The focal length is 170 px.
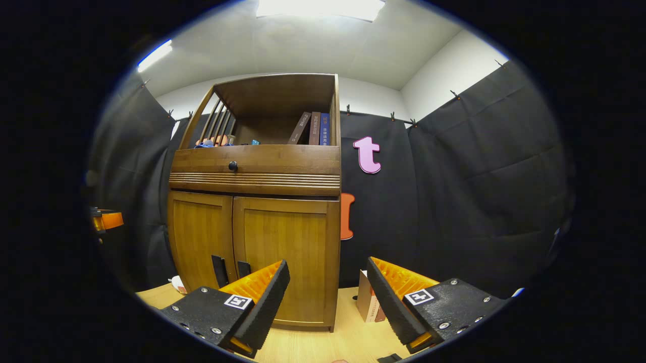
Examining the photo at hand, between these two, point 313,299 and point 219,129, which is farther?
point 219,129

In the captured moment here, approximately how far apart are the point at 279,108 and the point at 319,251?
2.822ft

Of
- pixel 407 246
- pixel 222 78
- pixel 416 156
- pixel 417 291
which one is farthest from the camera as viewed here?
pixel 222 78

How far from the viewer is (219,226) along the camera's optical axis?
383 mm

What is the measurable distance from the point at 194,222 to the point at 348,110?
1.340m

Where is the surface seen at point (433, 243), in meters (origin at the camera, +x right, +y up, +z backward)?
(0.740, -0.447, -0.853)

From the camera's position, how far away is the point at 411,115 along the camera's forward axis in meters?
1.943

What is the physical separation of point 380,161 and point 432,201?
50.7 cm

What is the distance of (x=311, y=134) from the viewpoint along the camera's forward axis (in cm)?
70.1

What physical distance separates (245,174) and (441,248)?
115.3cm

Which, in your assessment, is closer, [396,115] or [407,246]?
[407,246]

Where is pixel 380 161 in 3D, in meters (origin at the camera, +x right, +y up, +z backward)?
(0.406, 0.198, -1.105)

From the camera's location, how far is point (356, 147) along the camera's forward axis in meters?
1.101

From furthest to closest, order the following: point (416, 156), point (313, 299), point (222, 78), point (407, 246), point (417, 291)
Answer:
point (222, 78), point (416, 156), point (407, 246), point (313, 299), point (417, 291)

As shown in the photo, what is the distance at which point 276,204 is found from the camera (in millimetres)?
402

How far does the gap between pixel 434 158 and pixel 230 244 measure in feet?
4.263

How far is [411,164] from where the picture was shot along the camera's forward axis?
1.131 meters

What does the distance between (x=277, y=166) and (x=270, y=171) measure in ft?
0.077

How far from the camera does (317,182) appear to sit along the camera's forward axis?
0.417m

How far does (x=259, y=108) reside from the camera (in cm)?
80.3

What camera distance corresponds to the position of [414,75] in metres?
1.729

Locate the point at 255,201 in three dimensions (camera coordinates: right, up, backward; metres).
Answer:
(-0.184, -0.049, -0.400)

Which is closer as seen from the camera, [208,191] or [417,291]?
[417,291]
